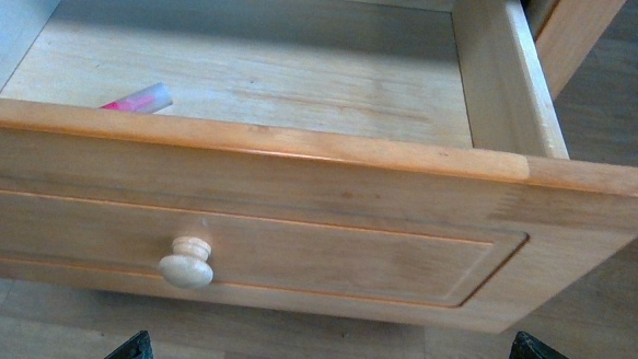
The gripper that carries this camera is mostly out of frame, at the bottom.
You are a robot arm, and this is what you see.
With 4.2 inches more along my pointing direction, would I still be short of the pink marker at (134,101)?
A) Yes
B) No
A
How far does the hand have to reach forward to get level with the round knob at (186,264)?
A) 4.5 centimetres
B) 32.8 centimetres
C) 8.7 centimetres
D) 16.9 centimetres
C
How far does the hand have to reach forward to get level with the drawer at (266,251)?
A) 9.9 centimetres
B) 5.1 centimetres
A
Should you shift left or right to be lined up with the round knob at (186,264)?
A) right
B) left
B
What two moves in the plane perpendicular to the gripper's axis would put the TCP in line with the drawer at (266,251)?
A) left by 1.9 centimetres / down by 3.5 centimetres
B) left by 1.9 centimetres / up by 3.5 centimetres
A
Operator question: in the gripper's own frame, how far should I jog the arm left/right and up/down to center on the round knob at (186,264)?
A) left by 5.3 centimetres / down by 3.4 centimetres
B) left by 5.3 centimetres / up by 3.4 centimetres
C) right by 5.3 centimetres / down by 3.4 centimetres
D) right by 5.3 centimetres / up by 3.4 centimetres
A
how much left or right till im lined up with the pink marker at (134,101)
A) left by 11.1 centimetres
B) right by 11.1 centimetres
A
